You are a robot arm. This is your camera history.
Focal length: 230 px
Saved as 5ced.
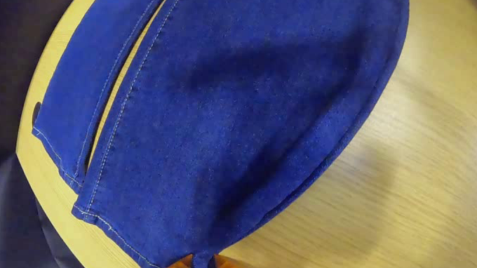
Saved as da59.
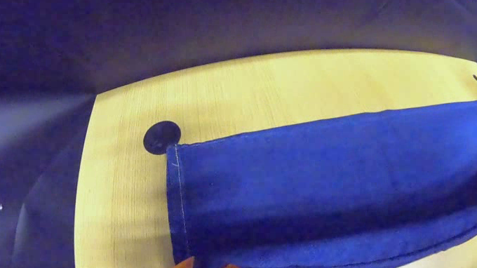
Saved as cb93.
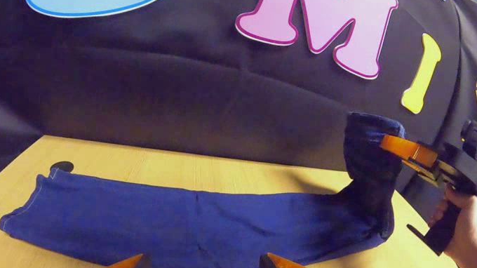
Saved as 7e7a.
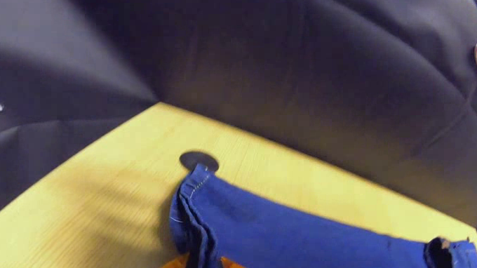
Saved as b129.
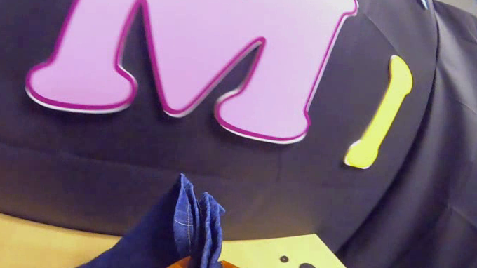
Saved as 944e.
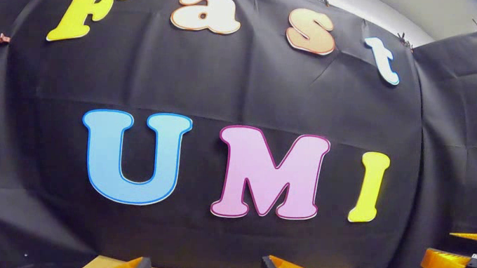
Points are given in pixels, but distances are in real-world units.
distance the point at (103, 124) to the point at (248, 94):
441 millimeters
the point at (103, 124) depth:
559 millimeters
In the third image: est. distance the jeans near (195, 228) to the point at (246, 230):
87 millimeters
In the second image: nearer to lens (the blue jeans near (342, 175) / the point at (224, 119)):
the blue jeans near (342, 175)
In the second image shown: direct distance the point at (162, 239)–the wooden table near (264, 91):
251 millimeters
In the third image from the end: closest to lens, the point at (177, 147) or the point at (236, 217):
the point at (236, 217)
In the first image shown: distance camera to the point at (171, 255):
123 millimeters
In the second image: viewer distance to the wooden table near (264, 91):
310 millimeters
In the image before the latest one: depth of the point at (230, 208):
349 millimeters
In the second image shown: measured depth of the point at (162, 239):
207 millimeters
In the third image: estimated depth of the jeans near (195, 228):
320 millimeters
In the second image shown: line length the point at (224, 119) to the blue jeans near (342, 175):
164 millimeters
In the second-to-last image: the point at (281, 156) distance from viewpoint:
311 millimeters
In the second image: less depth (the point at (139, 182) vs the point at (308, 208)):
the point at (308, 208)
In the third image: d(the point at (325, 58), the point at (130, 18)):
333 millimeters
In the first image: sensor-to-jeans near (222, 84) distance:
125 millimeters
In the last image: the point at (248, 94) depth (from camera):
671 millimeters
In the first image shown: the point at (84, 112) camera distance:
188 millimeters
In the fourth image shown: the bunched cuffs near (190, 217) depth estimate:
184 millimeters
